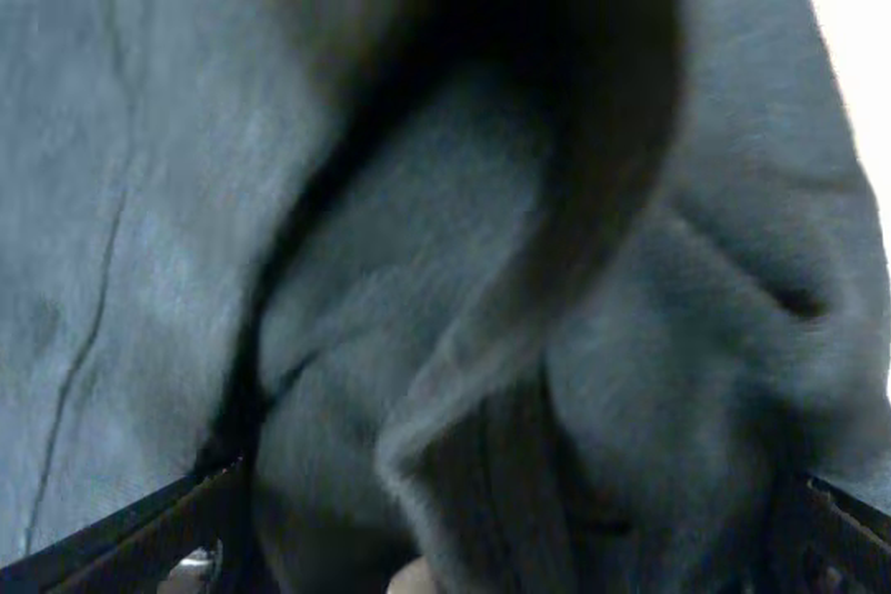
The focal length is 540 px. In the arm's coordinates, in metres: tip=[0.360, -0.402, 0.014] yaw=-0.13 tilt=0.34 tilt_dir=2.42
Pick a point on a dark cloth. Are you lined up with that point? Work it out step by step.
Dark cloth: at (738, 307)
Going straight down, the gripper lands at: (509, 487)
Error right in the picture ≈ 0.035 m
Error up in the picture ≈ 0.035 m
Picture right, in the arm's axes = (cos(yaw), sin(yaw)) = (cos(-0.13), sin(-0.13)) = (0.992, -0.130)
Picture up, in the arm's axes = (-sin(yaw), cos(yaw)) = (0.130, 0.992)
Move = error right × picture right + error up × picture up = 0.035 × (0.992, -0.130) + 0.035 × (0.130, 0.992) = (0.039, 0.030) m
New position = tip + move = (0.360, -0.402) + (0.039, 0.030) = (0.399, -0.372) m
Length of the move = √(0.039² + 0.030²) = 0.049 m
Lined up (within 0.02 m)? 0.049 ≥ 0.02, so no
